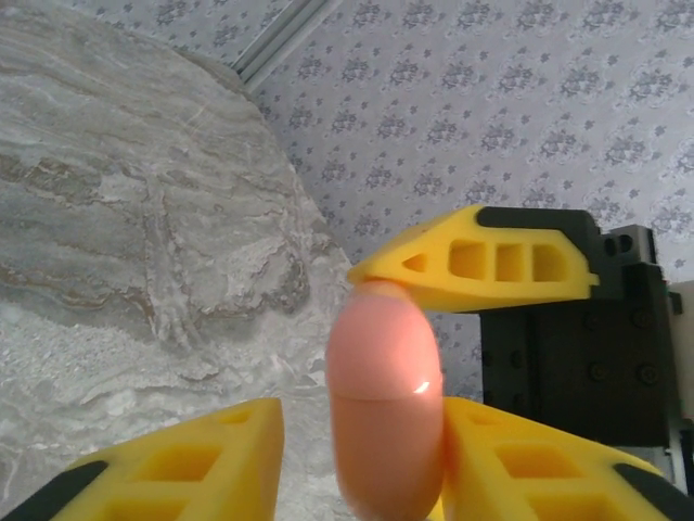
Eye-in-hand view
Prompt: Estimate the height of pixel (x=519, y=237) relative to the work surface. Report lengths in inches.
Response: 11.6 inches

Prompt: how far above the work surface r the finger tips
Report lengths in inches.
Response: 9.8 inches

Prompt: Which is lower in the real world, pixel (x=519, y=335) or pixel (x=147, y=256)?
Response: pixel (x=147, y=256)

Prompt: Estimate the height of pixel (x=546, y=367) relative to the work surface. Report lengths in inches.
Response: 11.0 inches

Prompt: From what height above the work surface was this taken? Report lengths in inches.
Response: 12.0 inches

